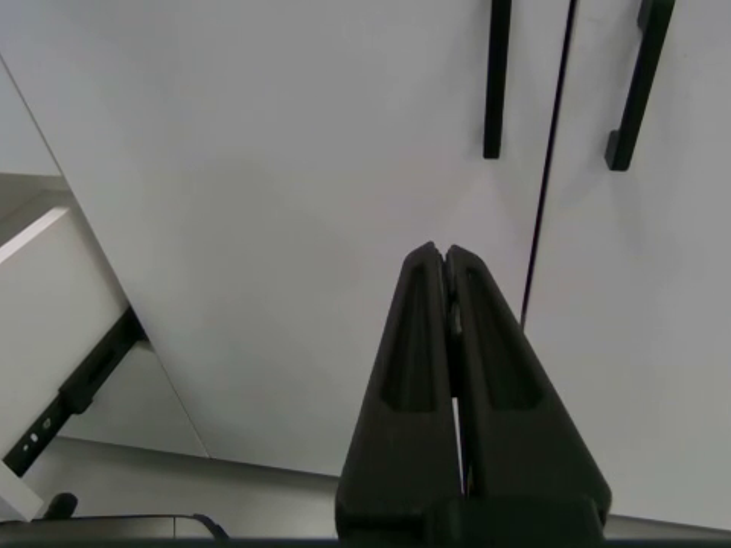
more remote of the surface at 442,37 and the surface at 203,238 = The surface at 203,238.
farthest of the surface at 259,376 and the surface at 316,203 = The surface at 259,376.
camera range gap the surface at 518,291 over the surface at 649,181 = 3.1 inches.
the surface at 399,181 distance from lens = 14.0 inches.
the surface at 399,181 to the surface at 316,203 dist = 2.7 inches.
